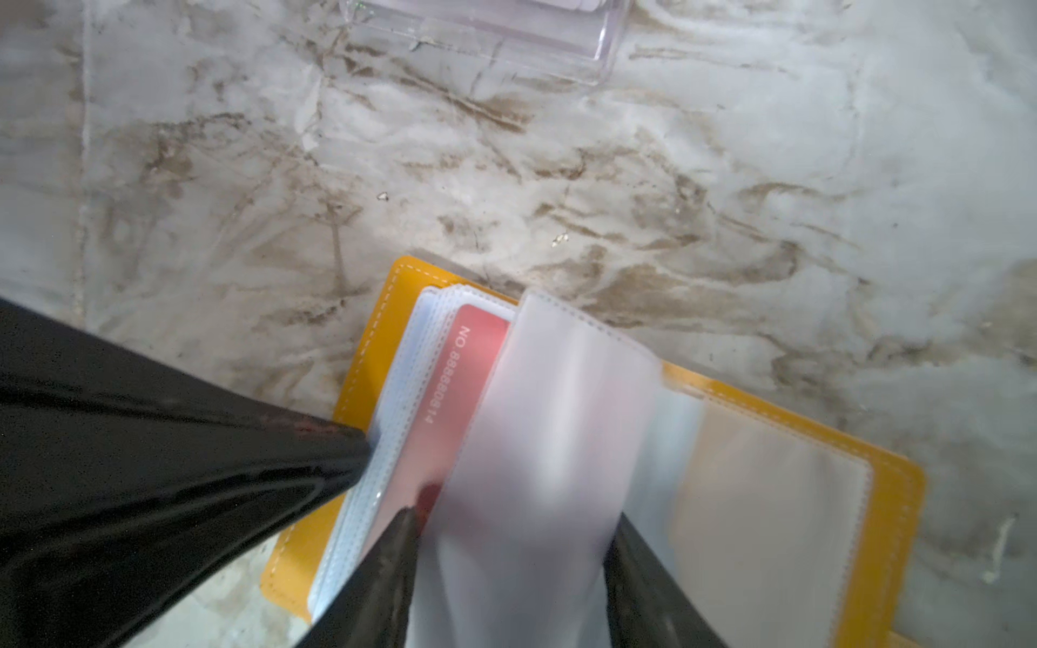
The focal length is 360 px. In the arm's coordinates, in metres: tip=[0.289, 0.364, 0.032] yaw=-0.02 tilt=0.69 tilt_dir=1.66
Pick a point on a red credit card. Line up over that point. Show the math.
Red credit card: pixel (477, 333)
Where the gripper would land: (507, 527)
Offset right in the image ≈ -0.008 m
Offset up in the image ≈ 0.048 m
Image right, in the arm's axes = (cos(yaw), sin(yaw)) = (cos(-0.02), sin(-0.02)) = (1.000, -0.020)
Image up, in the arm's axes = (-sin(yaw), cos(yaw)) = (0.020, 1.000)
Move = offset right × image right + offset up × image up = -0.008 × (1.000, -0.020) + 0.048 × (0.020, 1.000) = (-0.007, 0.048) m
Target = tip + move = (0.289, 0.364) + (-0.007, 0.048) = (0.282, 0.412) m
Distance to move = √((-0.007)² + 0.048²) = 0.049 m
Lined up before the move (within 0.02 m)? 0.049 ≥ 0.02, so no
